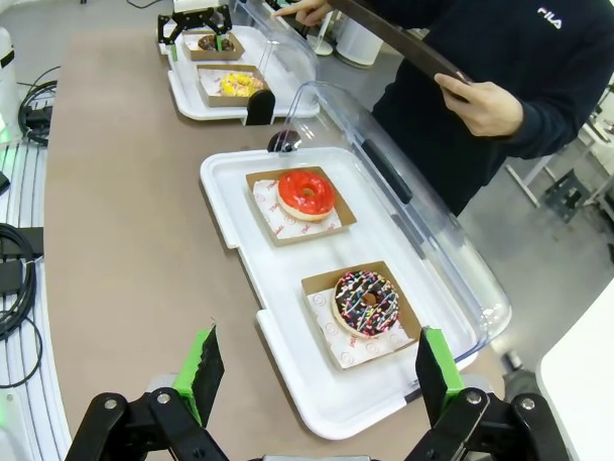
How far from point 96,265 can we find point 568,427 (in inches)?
33.03

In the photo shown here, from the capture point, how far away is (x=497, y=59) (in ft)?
1.805

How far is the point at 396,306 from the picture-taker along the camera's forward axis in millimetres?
477

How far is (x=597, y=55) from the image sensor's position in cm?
43.4

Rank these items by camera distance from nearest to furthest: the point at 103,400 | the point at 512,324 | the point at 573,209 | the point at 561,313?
the point at 103,400 → the point at 512,324 → the point at 561,313 → the point at 573,209

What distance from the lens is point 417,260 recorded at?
22.98 inches

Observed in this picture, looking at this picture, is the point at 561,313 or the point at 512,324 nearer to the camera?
the point at 512,324

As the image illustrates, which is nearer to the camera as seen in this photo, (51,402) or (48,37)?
(51,402)

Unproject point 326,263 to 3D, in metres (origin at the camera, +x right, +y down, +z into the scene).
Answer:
(0.028, 0.048, 0.530)

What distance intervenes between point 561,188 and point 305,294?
334.3 centimetres

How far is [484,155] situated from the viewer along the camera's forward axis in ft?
2.245

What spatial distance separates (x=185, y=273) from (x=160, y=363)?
126 millimetres

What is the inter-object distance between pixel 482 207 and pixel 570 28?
7.193 ft

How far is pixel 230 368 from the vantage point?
1.320 ft

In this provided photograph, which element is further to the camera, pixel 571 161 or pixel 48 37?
pixel 571 161

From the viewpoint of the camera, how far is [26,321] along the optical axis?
0.461m

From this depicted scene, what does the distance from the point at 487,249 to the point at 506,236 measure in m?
0.311

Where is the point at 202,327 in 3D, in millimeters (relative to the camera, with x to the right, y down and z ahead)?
(-128, 118, 424)

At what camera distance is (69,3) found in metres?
2.690

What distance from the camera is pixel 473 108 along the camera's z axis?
429 mm

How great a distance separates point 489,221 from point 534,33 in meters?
2.134

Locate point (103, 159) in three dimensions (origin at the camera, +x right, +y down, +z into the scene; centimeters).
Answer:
(-33.5, -11.7, 53.1)

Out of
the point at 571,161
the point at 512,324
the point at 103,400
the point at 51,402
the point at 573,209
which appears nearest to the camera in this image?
the point at 103,400
